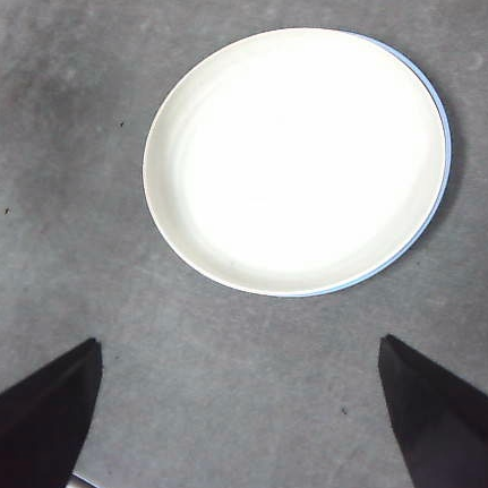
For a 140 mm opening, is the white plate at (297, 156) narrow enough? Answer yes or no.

No

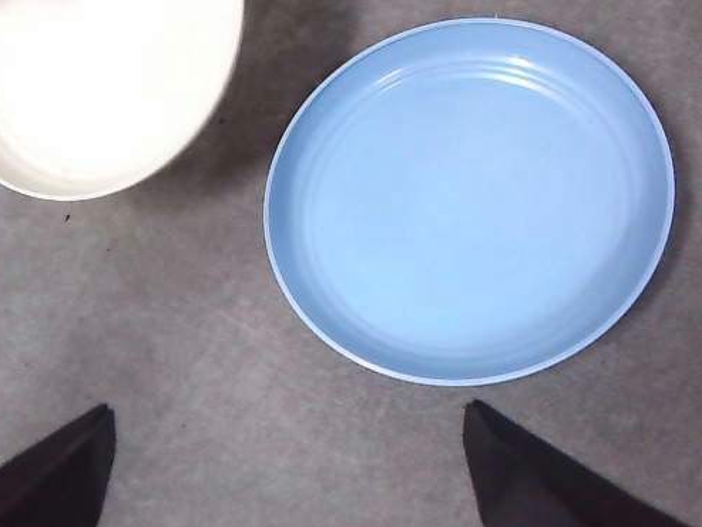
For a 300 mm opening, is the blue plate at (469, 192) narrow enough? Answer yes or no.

Yes

